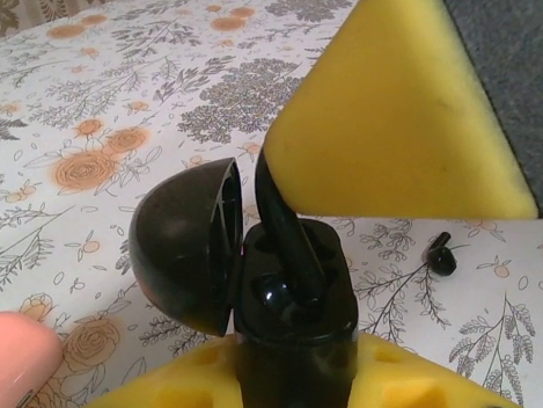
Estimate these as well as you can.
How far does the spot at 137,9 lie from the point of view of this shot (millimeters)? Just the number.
559
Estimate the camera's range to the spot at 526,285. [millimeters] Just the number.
244
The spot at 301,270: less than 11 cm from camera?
yes
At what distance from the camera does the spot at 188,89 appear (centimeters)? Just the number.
40.8
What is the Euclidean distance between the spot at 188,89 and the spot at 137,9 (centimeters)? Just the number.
22.4
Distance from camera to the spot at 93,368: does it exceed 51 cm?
no
